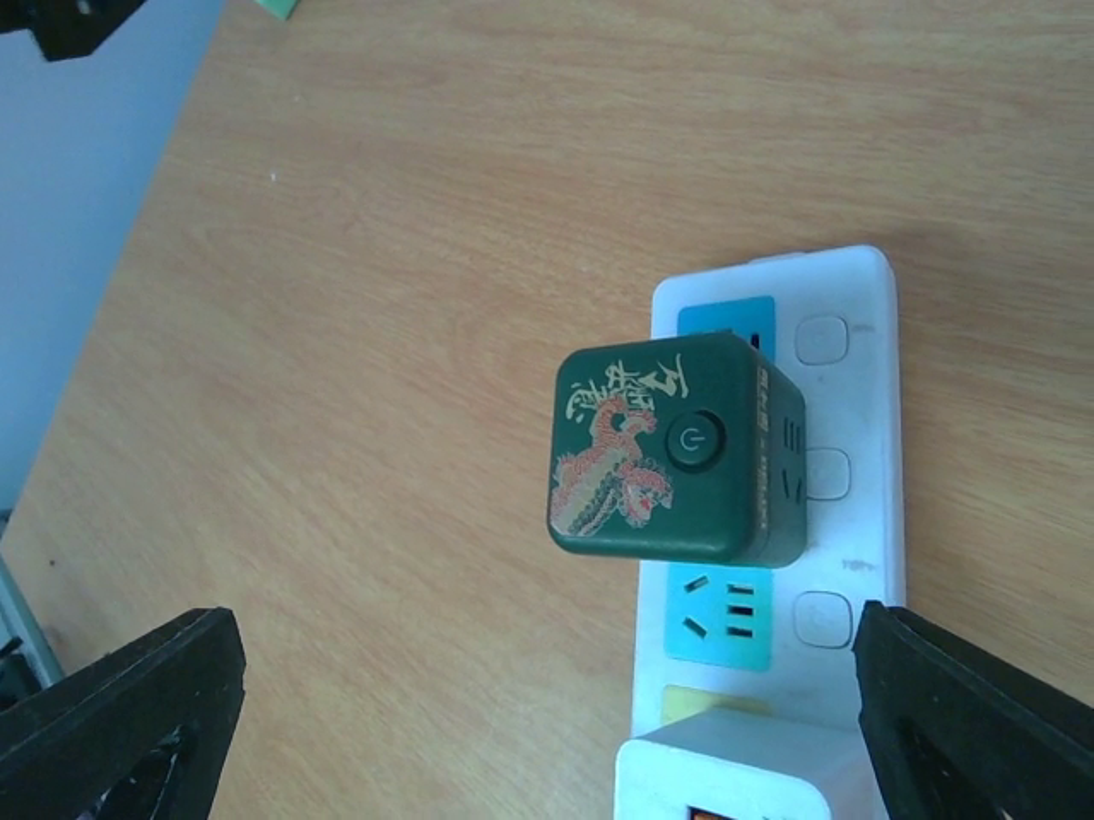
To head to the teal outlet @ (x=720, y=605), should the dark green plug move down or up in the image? down
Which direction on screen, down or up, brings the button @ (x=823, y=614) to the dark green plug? up
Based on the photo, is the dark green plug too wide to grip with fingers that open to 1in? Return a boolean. true
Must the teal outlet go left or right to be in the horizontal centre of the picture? left
